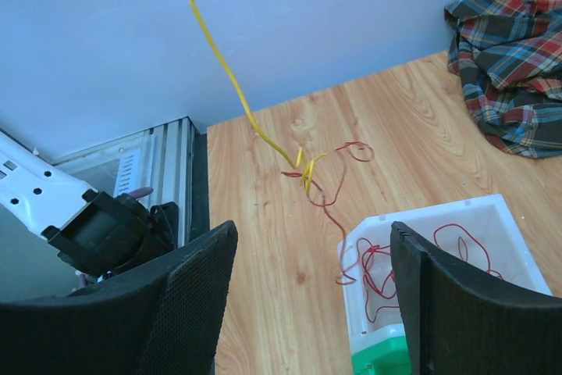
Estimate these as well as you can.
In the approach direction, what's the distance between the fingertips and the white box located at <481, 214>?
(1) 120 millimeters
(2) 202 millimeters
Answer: 1
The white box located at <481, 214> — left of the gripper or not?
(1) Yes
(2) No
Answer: 2
